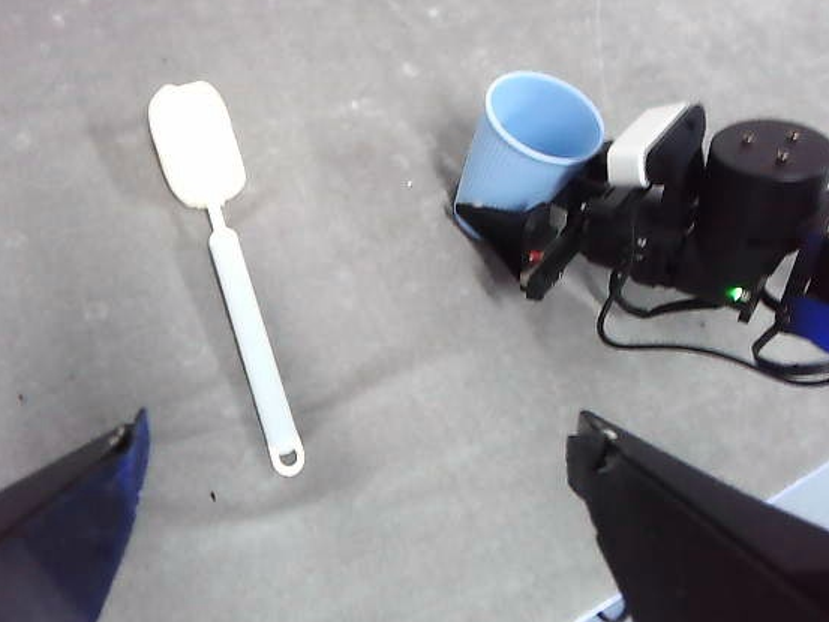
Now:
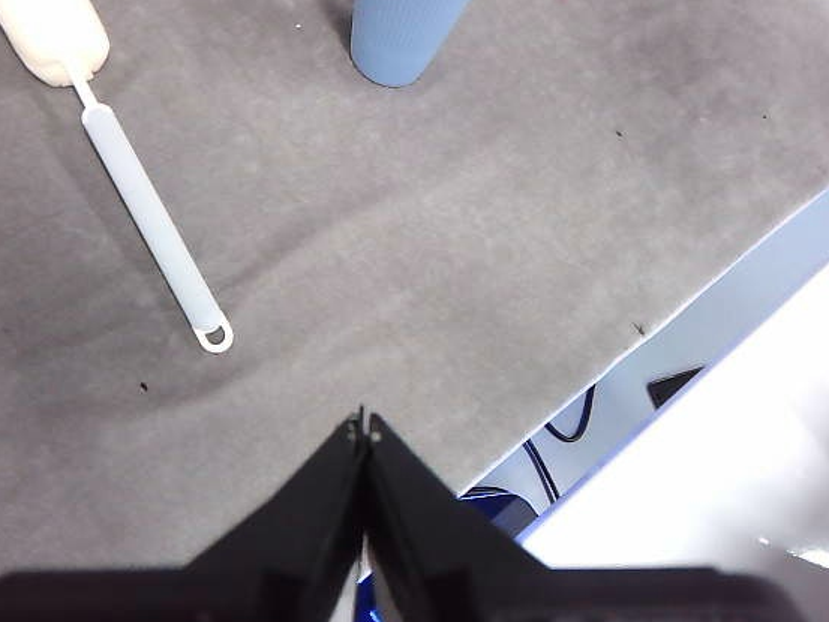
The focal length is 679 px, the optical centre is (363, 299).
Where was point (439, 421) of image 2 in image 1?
[492, 588]
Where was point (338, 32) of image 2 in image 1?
[444, 192]
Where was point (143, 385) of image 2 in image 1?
[212, 495]
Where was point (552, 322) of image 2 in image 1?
hidden
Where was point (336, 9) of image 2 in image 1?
[446, 172]
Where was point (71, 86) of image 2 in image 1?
[204, 209]
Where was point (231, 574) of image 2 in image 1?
on the gripper
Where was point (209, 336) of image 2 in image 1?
[282, 457]
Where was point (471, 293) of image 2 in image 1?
[539, 458]
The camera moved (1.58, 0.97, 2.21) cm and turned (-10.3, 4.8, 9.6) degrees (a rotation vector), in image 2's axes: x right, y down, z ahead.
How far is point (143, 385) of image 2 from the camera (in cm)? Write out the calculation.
In image 1: (212, 495)
Lens distortion: small
Corrected for the turn = (212, 495) rotated by (10.3, -4.8, -9.6) degrees = (183, 397)
Shift in x = 183 - 143 = 40 px
Pixels from centre = 183 - 363 = -180 px
Depth = (focal length × move right - pixels from centre × move ahead) / shift = (679 × 1.58 - (-180) × 2.21) / 40 = (1072.82 - (-397.8)) / 40 = 1470.62 / 40 = 36.8 cm
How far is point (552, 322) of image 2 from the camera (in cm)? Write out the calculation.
In image 1: hidden, so can't triangulate
Estimated depth ≈ 44.5 cm
